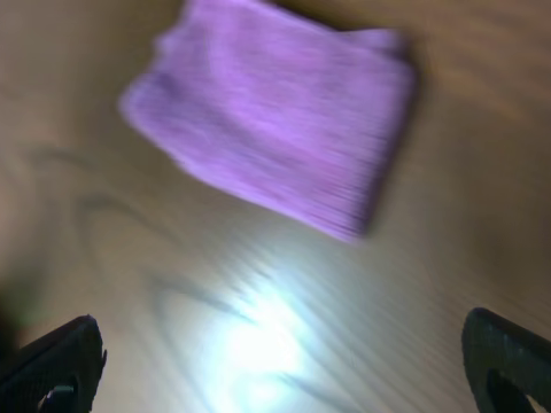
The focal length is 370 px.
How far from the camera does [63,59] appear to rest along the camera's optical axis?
36.2 cm

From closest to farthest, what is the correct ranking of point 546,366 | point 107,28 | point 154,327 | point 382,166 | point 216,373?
point 546,366, point 382,166, point 216,373, point 154,327, point 107,28

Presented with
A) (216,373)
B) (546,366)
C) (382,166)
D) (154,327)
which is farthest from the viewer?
(154,327)

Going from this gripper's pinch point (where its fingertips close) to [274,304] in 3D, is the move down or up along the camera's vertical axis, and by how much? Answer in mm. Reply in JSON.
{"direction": "down", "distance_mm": 29}

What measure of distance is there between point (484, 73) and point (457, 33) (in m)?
0.030

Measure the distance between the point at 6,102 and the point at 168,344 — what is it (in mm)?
324

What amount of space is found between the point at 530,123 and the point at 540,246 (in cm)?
6.4

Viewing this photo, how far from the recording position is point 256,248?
0.253 meters

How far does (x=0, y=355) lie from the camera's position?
353 millimetres

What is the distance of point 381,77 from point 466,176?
7.2 centimetres

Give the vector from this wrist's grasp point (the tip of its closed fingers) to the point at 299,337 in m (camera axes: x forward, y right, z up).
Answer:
(0.139, 0.015, -0.048)

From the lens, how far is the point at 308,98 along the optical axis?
20.4 cm

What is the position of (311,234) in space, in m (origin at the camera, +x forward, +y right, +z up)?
(0.238, 0.023, -0.018)

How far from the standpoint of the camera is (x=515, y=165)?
0.195m

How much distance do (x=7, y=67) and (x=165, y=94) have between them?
0.974 ft

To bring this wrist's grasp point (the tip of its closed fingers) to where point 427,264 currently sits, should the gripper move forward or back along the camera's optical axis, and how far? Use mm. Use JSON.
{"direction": "forward", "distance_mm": 113}

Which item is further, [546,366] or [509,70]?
[509,70]

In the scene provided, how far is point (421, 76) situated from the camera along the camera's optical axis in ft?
0.722

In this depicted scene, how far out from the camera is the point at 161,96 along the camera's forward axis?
230mm

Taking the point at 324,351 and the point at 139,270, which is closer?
the point at 324,351

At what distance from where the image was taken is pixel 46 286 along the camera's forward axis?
0.337 meters

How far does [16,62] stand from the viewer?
396 millimetres

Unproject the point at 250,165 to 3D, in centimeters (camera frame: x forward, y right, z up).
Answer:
(21.6, -1.4, 2.4)

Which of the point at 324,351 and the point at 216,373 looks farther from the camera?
the point at 216,373

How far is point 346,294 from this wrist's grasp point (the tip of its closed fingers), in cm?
13.8

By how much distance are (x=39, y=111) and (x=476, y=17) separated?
0.386 m

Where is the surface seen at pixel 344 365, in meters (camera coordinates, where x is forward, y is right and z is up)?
(0.220, 0.041, -0.094)
